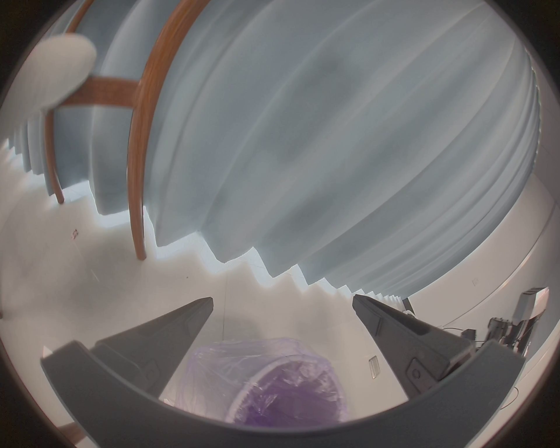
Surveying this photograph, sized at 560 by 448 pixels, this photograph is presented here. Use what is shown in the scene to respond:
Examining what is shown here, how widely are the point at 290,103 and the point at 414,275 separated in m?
1.353

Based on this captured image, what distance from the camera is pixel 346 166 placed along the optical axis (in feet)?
1.154

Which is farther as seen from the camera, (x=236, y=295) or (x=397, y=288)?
(x=397, y=288)

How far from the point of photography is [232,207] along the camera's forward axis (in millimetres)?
350

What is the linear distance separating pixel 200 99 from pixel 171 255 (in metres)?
0.406

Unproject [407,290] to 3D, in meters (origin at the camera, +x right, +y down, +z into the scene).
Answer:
(1.264, 0.652, 1.162)

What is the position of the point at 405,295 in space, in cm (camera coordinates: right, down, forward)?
(146.3, 82.3, 134.8)

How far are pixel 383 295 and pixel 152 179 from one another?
1.596 metres

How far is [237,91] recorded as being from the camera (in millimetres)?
174

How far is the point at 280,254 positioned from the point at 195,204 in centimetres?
30.7

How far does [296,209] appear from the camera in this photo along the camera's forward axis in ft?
1.450

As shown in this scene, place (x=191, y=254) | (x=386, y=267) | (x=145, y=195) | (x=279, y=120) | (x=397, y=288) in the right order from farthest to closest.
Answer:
1. (x=397, y=288)
2. (x=386, y=267)
3. (x=191, y=254)
4. (x=145, y=195)
5. (x=279, y=120)

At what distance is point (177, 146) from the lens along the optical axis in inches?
7.60

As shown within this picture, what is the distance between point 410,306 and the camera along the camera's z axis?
1397 mm

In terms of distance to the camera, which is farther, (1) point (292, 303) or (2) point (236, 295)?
(1) point (292, 303)

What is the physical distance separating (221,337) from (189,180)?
1.293 feet

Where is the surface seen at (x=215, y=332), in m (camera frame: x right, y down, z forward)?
(-0.173, 0.286, 0.329)

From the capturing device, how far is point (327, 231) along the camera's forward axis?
1.369ft

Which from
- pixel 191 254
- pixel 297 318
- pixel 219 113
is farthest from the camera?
pixel 297 318

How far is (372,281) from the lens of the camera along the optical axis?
78.2cm

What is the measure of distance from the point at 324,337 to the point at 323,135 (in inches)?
28.46

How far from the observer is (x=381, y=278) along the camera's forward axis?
0.753 metres

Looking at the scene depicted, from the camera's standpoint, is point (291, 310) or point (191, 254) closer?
point (191, 254)
